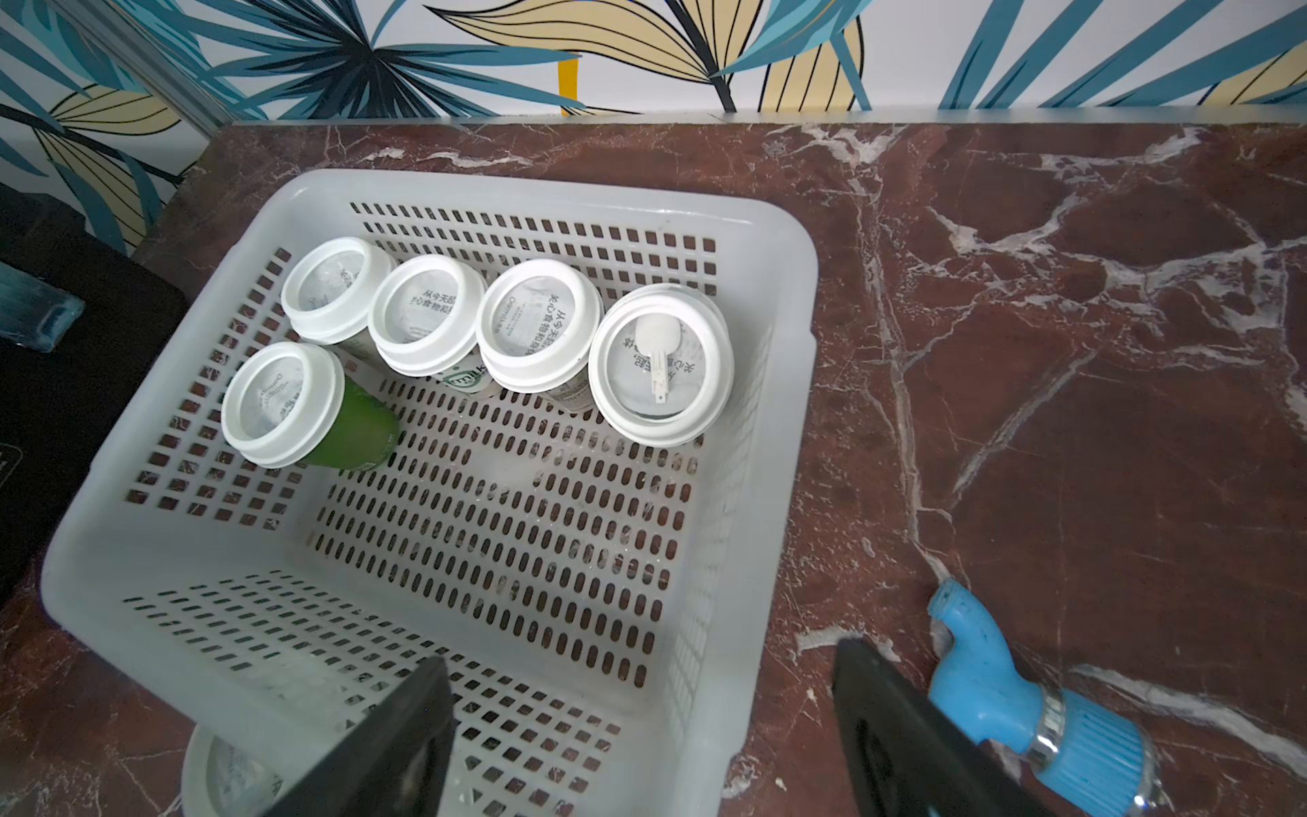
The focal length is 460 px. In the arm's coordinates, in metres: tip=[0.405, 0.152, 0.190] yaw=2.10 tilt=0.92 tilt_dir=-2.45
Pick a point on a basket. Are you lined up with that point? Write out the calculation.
Basket: at (565, 557)
Spot straight below the gripper: (692, 651)
Error right in the picture ≈ -0.083 m
Error up in the picture ≈ 0.044 m
Picture right, in the arm's axes = (cos(yaw), sin(yaw)) = (cos(2.10), sin(2.10)) = (-0.505, 0.863)
Picture up, in the arm's axes = (-sin(yaw), cos(yaw)) = (-0.863, -0.505)
Move = error right · picture right + error up · picture up = -0.083 · (-0.505, 0.863) + 0.044 · (-0.863, -0.505) = (0.004, -0.094) m
New position = tip + move = (0.405, 0.152) + (0.004, -0.094) = (0.409, 0.058) m
Distance to move = √(0.004² + (-0.094)²) = 0.094 m
Lined up (within 0.02 m)? 0.094 ≥ 0.02, so no
